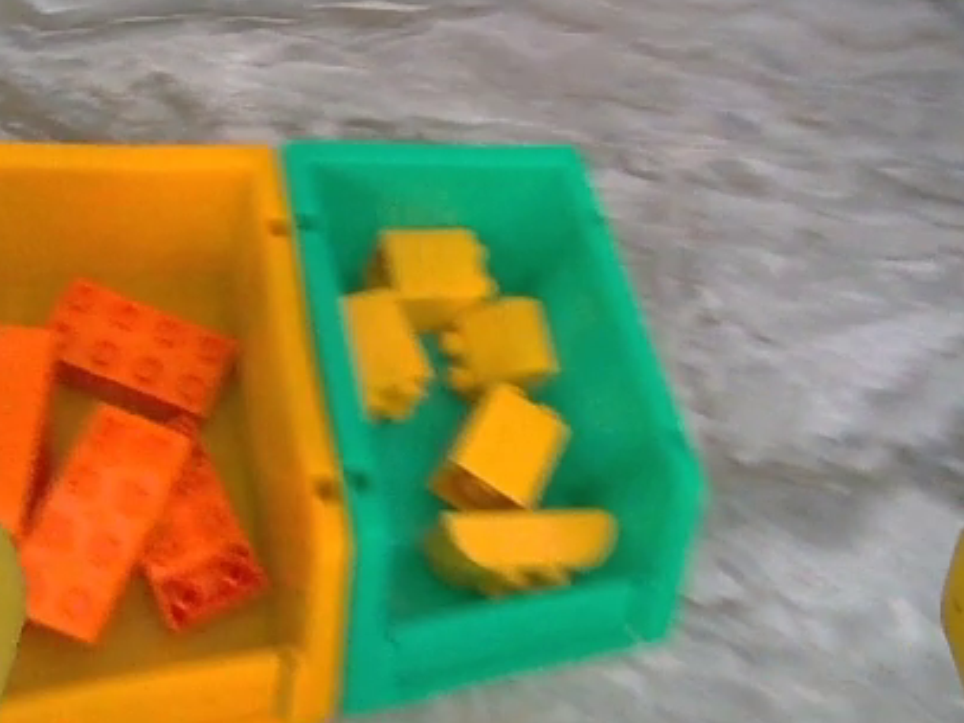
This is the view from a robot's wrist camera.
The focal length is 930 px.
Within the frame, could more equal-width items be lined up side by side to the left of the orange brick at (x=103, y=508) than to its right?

No

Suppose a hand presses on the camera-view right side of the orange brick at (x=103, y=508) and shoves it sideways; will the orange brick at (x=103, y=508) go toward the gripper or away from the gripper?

Away from the gripper

